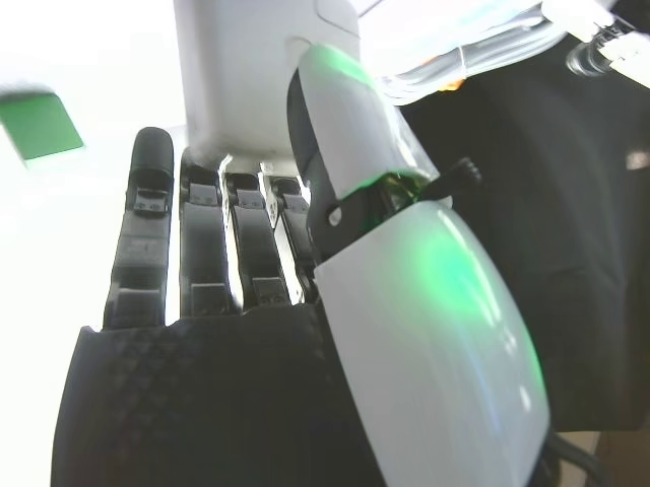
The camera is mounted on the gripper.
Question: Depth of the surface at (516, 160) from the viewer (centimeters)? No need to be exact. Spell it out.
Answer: Seventy centimetres

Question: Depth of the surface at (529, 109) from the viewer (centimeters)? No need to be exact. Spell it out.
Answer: Sixty-seven centimetres

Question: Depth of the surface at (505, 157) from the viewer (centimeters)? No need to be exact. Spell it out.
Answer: Seventy centimetres

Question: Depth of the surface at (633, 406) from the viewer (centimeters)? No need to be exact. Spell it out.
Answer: Eighty-one centimetres

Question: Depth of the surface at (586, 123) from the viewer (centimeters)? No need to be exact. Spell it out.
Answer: Sixty-four centimetres

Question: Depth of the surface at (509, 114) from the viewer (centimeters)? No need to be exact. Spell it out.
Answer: Sixty-nine centimetres

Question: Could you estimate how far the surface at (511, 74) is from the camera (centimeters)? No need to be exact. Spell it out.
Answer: Sixty-six centimetres

